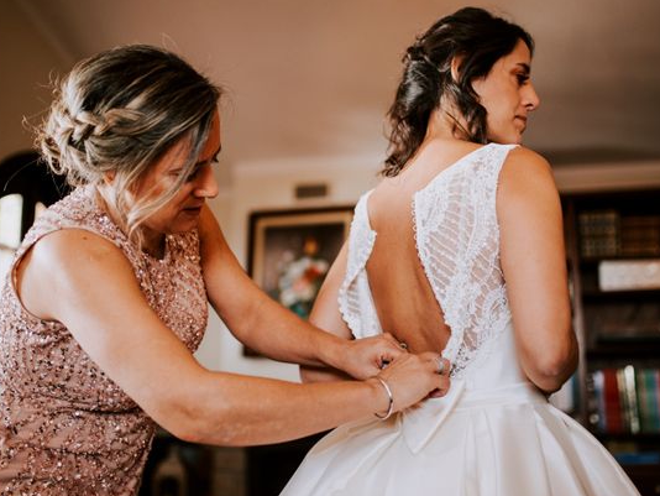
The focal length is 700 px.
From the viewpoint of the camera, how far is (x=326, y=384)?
1136 millimetres

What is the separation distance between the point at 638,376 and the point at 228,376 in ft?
13.4

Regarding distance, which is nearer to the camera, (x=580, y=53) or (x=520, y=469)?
(x=520, y=469)

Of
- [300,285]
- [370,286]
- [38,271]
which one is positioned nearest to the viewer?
[38,271]

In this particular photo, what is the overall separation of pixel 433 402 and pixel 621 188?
13.4 feet

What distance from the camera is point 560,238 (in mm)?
1165

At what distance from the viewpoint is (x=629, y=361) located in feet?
16.0

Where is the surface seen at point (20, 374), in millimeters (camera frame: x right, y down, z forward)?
(-527, 214, 1206)

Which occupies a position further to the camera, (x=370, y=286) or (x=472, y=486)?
(x=370, y=286)

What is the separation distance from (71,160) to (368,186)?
13.5ft

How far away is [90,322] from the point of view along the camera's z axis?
1048mm

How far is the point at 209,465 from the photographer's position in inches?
205

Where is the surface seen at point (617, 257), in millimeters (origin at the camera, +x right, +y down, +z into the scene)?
(1891, 65, 4605)

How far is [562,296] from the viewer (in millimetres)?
1133

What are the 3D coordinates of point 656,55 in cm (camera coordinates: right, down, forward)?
(169, -99, 358)

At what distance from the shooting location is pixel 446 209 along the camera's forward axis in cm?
132

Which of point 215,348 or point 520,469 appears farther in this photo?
point 215,348

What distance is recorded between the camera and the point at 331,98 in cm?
436

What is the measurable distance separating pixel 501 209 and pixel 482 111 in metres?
0.33

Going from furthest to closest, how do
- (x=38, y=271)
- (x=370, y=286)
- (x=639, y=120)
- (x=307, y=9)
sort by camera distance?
(x=639, y=120), (x=307, y=9), (x=370, y=286), (x=38, y=271)

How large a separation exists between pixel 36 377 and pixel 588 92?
3626mm

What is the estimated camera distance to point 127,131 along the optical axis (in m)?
1.15

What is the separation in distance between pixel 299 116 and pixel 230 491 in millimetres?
2753
